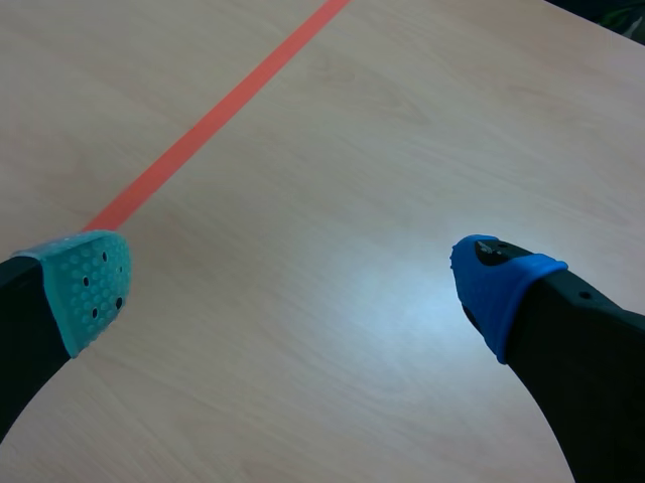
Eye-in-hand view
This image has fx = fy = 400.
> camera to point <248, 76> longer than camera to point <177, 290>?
Yes.
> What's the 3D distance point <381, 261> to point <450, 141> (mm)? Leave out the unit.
150
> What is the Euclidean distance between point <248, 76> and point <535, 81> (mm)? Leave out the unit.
315
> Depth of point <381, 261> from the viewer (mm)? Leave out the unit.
320
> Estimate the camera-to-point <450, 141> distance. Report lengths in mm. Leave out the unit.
382
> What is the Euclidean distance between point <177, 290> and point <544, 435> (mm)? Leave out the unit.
284
